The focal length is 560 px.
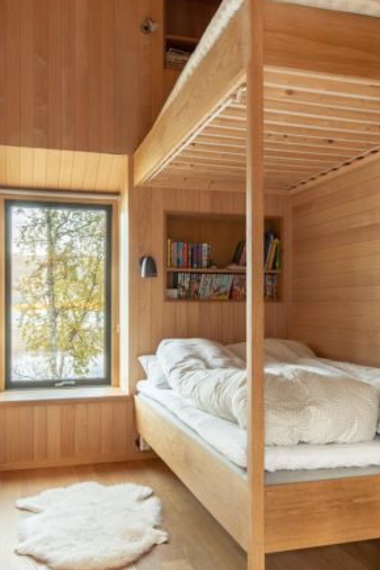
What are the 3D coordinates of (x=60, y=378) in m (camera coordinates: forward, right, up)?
(4.30, -1.00, -0.73)

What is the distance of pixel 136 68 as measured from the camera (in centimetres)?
406

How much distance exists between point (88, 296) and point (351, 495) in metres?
2.85

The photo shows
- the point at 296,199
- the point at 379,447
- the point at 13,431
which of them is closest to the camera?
the point at 379,447

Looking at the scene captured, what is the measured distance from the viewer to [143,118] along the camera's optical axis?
406cm

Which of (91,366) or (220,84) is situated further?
(91,366)

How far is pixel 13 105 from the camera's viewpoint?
375cm

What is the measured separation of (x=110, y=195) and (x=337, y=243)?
5.83 feet

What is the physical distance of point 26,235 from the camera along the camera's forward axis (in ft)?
14.1

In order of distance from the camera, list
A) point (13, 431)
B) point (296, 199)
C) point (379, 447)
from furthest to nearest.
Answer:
point (296, 199) > point (13, 431) > point (379, 447)

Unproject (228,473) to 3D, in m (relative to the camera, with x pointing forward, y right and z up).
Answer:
(2.07, 0.15, -0.72)

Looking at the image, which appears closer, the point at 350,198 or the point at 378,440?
the point at 378,440

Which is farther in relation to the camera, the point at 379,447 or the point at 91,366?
the point at 91,366

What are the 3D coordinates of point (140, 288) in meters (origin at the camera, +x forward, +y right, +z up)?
(4.10, -0.36, -0.04)

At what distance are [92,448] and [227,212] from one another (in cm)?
200

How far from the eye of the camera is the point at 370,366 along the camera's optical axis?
343 centimetres

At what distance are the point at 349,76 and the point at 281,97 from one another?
1.20 feet

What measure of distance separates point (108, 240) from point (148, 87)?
1.17 metres

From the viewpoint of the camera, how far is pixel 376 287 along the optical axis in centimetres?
344

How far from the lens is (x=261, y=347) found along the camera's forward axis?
6.33 ft

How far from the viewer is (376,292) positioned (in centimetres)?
344

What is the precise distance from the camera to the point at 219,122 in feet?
8.72

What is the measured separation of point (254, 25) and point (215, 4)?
2.94 meters
